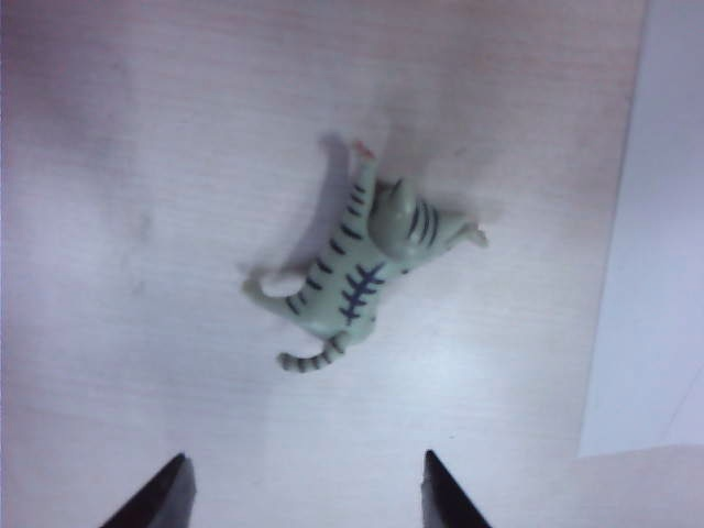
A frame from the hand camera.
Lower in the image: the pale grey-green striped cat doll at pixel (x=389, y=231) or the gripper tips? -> the gripper tips
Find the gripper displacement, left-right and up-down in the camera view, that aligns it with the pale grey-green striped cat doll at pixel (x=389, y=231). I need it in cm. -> right 1.5 and up 2.8
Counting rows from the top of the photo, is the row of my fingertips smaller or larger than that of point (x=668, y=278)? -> larger
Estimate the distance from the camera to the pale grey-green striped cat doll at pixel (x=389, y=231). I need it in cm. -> 11.5
